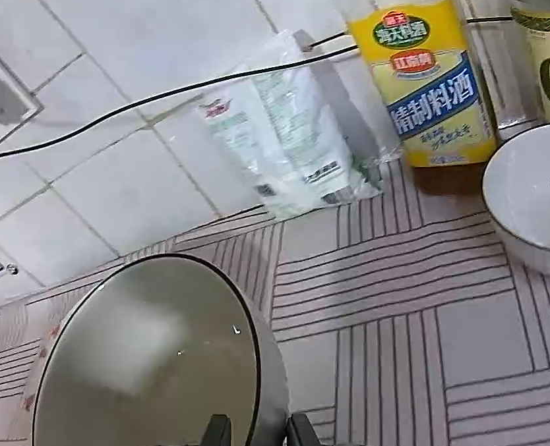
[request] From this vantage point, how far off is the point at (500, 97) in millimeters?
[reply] 395 mm
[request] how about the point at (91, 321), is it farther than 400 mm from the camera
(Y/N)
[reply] N
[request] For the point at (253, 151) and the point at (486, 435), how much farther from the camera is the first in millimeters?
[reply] 167 mm
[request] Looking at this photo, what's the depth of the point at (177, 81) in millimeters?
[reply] 422 mm
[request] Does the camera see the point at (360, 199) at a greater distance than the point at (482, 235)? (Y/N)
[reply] Y
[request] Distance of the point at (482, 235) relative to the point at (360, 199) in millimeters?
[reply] 122 mm
